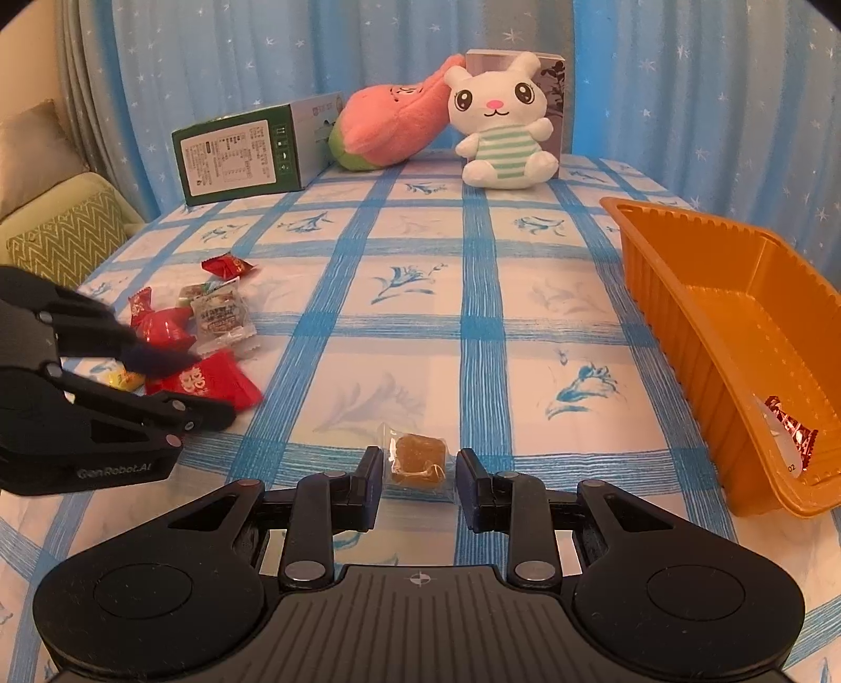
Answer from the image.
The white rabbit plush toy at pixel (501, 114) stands 153mm high.
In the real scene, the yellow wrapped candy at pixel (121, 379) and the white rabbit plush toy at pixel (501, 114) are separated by 464mm, point to point.
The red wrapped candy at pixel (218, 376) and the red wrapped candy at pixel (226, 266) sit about 158mm from each other.
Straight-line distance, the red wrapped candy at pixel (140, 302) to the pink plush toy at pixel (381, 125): 377mm.
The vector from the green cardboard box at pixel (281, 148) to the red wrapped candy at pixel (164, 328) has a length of 338mm.
